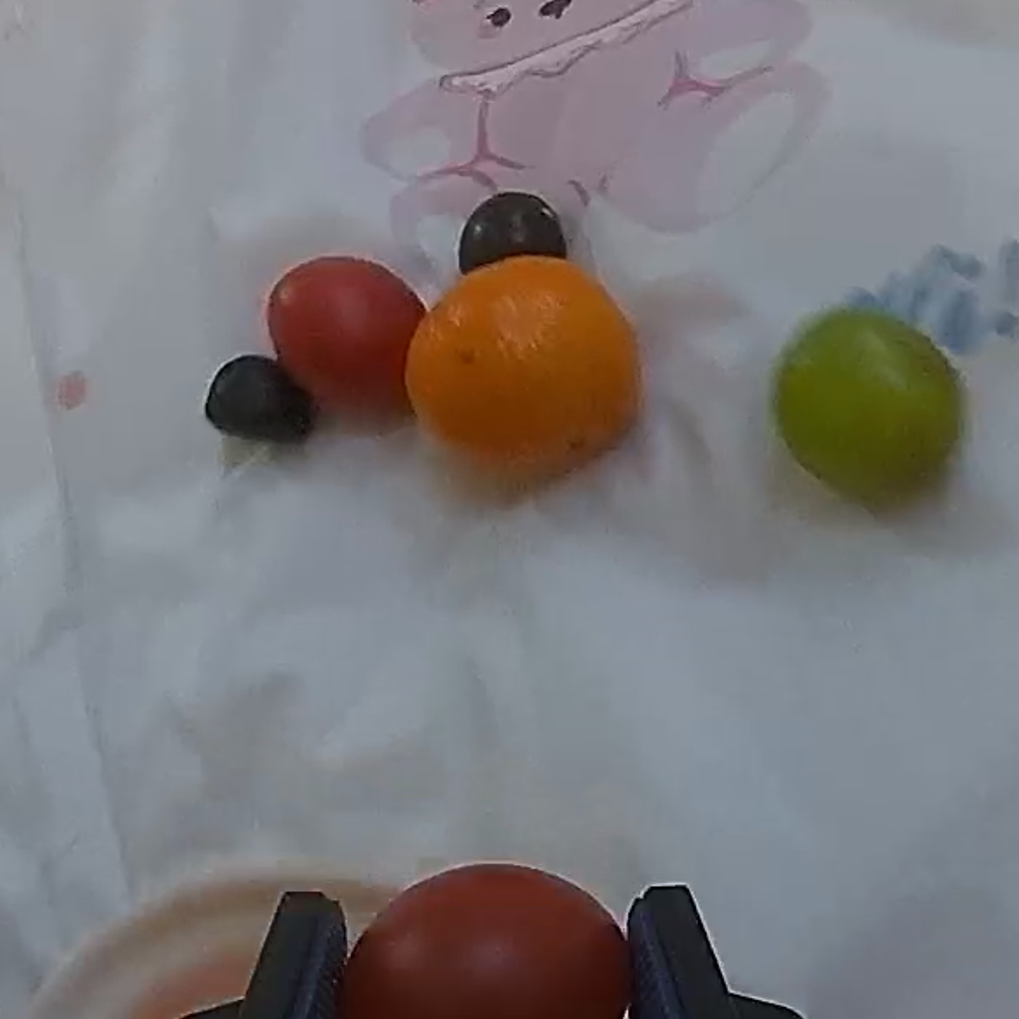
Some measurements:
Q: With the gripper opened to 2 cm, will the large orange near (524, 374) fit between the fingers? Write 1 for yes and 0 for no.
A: 0
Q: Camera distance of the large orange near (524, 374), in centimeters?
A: Its depth is about 18.7 cm.
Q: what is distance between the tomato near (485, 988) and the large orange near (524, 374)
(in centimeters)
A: Just about 11.4 cm.
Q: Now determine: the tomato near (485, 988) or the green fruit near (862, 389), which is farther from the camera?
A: The more distant is the green fruit.
